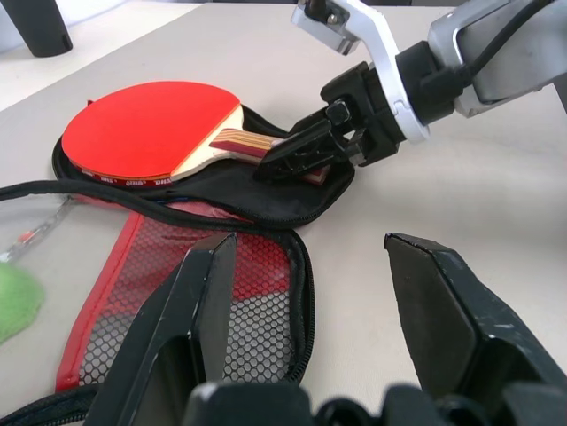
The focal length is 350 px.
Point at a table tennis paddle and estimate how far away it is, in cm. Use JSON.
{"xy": [151, 133], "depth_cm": 29.6}
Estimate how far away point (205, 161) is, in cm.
27.4
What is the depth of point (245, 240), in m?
0.23
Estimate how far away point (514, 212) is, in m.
0.24
